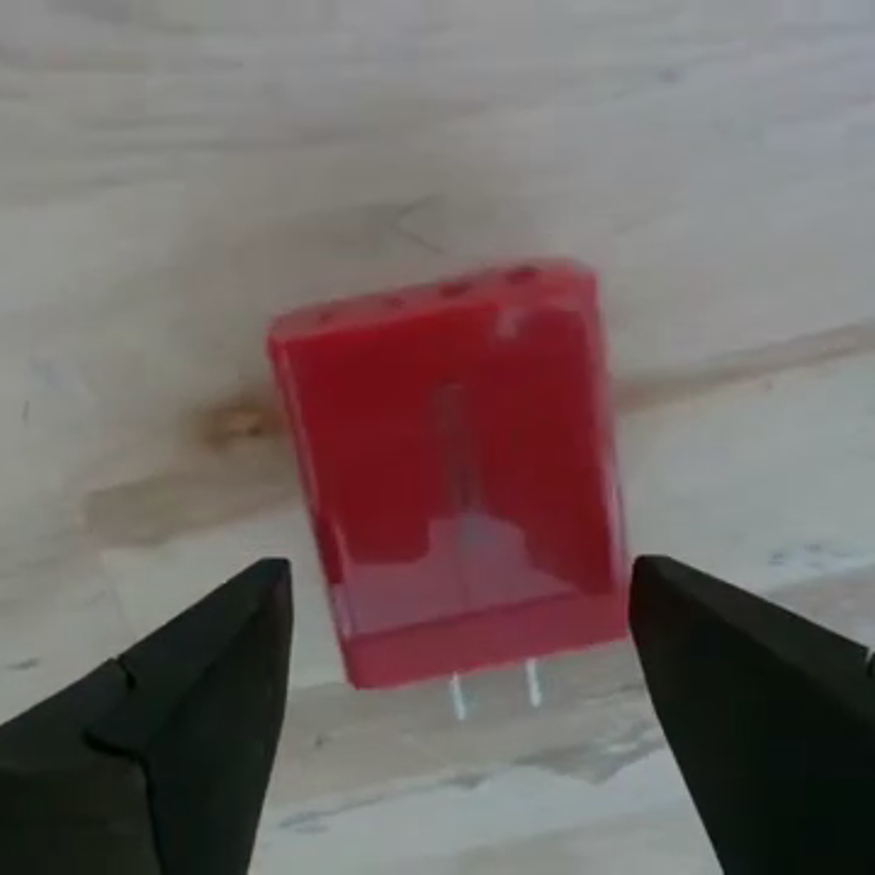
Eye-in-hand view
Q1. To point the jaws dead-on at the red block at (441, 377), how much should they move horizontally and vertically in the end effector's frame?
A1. You'd move 0.2 cm to the left and 2.6 cm up.

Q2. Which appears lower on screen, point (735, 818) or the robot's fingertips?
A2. In the photo, point (735, 818) appears lower than the robot's fingertips.

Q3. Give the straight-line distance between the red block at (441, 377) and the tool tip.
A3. I estimate 2.9 cm.

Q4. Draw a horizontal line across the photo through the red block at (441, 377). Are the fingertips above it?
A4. No.

